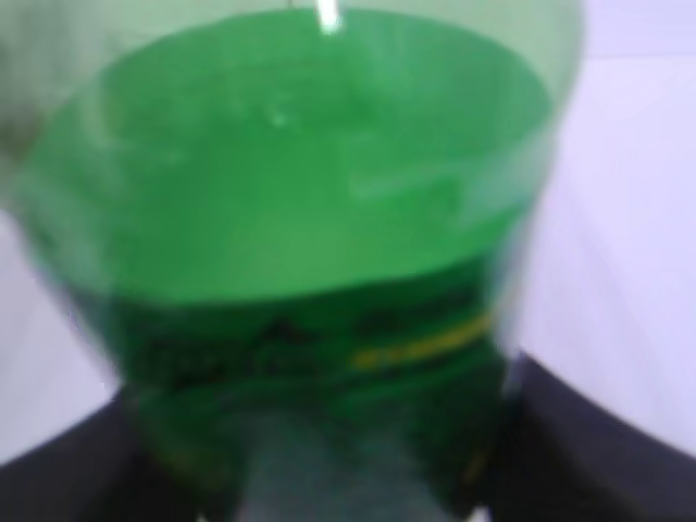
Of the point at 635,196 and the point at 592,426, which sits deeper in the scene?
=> The point at 635,196
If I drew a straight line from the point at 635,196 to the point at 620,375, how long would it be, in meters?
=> Around 0.096 m
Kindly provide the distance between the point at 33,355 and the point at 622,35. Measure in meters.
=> Around 0.371 m
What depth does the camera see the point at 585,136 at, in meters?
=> Around 0.271 m
